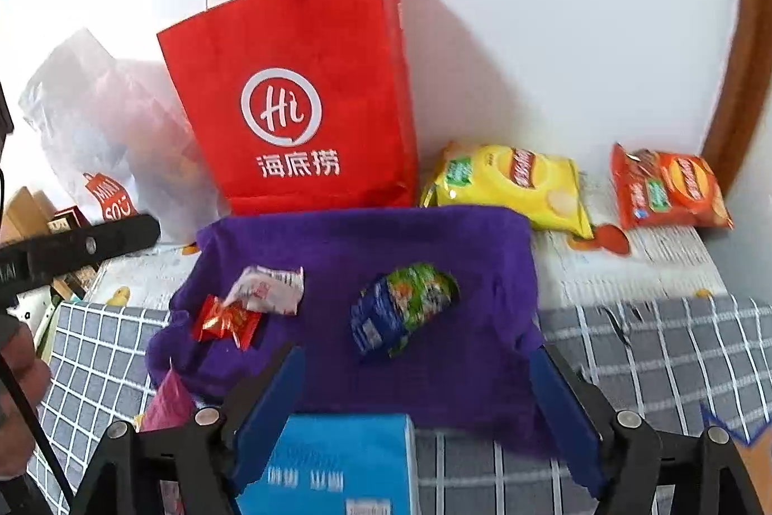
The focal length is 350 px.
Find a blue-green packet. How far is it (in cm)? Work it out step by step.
Position in the image: (403, 304)
Edge pixels: (356, 344), (437, 269)
Apparent size = √((437 − 356)² + (344 − 269)²) = 110 px
Real size ≈ 9.2 cm
Depth = focal length × real size ÷ apparent size = 350 × 9.2 ÷ 110 = 29.3 cm
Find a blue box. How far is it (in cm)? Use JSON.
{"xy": [334, 480], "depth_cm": 16.5}
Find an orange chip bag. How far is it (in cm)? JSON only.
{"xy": [669, 189], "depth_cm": 35.1}
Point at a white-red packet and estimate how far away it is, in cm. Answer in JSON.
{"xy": [269, 290], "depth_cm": 30.1}
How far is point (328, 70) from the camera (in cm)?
25.4
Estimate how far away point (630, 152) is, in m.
0.379
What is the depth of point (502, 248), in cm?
31.5
